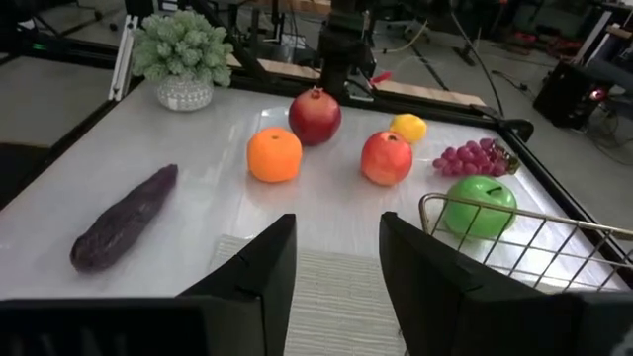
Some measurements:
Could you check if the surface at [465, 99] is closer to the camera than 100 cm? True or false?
true
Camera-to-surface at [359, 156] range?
Looks like 51.6 cm.
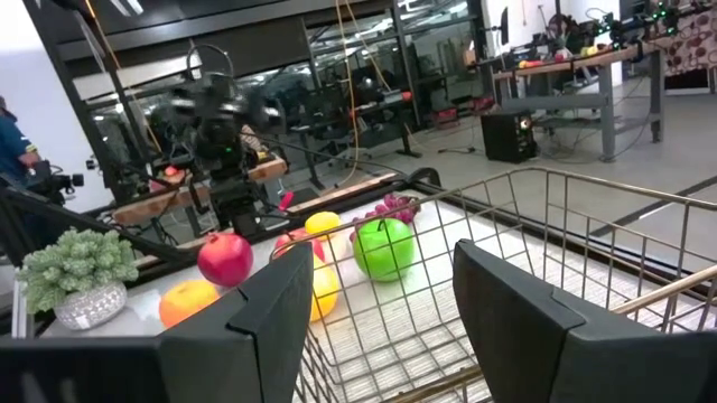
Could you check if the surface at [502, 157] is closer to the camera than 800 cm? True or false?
true
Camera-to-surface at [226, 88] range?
Looks like 54.9 cm.
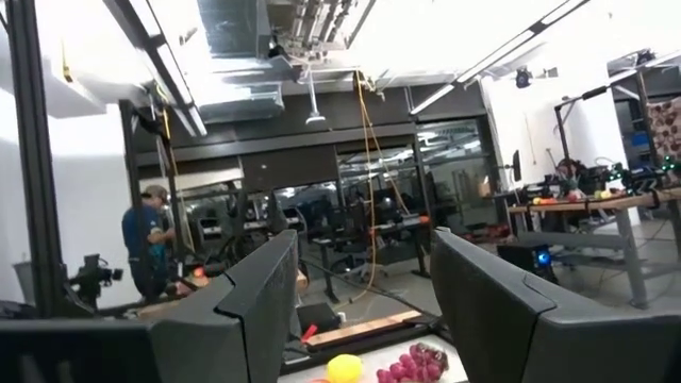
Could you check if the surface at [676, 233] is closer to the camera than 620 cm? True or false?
true
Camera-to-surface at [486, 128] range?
Looks like 542.9 cm.
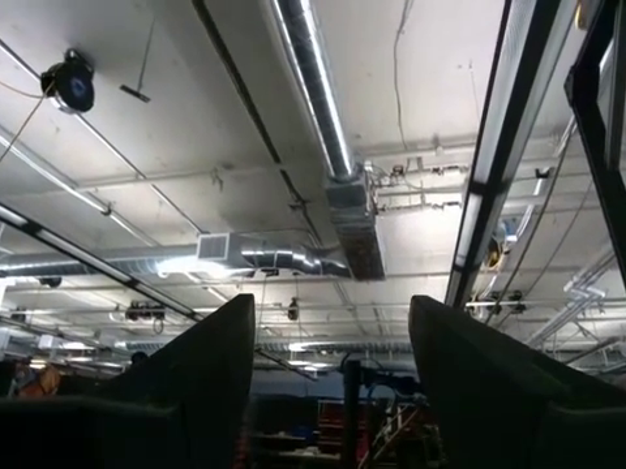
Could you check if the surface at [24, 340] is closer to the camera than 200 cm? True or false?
false
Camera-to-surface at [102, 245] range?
Looks like 331.4 cm.
